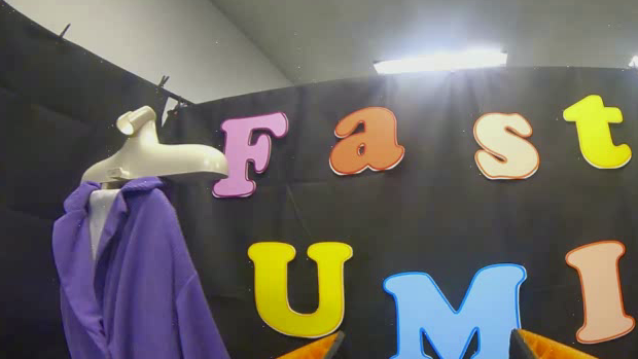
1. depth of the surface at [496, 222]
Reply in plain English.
The surface at [496, 222] sits 28.7 inches from the camera.
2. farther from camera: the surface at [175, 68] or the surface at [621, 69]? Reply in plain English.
Given the surface at [175, 68] and the surface at [621, 69], the farther one from the lens is the surface at [175, 68].
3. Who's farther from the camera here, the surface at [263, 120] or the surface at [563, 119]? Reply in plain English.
In terms of distance to the camera, between the surface at [263, 120] and the surface at [563, 119] the larger belongs to the surface at [263, 120].
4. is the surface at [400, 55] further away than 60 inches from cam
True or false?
True.
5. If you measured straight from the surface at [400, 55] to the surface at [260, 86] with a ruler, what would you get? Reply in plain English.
A straight line from the surface at [400, 55] to the surface at [260, 86] would be 52.8 inches long.
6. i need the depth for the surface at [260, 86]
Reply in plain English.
The distance from the camera to the surface at [260, 86] is 117.1 inches.
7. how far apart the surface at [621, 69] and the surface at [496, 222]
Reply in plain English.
The surface at [621, 69] and the surface at [496, 222] sit about 28.4 inches from each other.
